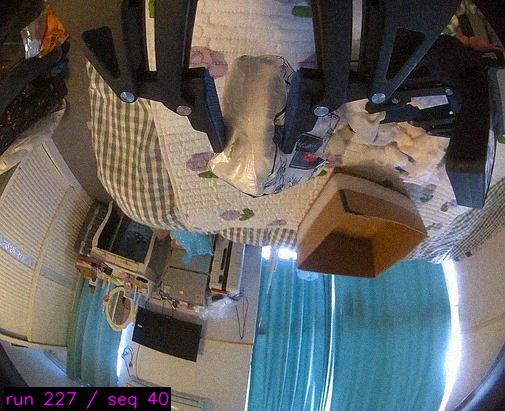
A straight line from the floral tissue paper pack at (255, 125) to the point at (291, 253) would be 2.22 metres long.
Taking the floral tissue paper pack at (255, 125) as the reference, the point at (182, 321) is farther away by 1.48 metres.
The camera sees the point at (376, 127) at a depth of 0.19 metres.
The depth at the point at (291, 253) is 2.17 metres.
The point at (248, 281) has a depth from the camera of 2.00 metres.
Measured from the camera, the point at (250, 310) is 1.82 metres away.
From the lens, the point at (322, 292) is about 2.03 metres away.
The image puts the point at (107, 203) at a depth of 1.81 metres.
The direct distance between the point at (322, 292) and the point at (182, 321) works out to 1.60 metres.
